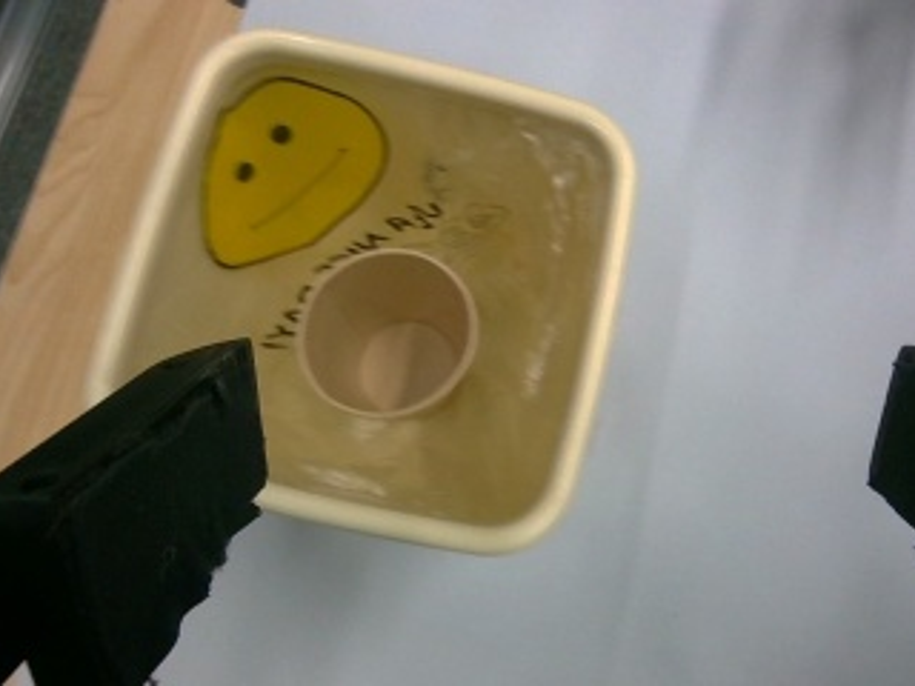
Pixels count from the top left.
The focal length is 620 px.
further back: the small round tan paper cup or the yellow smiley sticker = The small round tan paper cup.
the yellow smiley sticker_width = 7.9 centimeters.
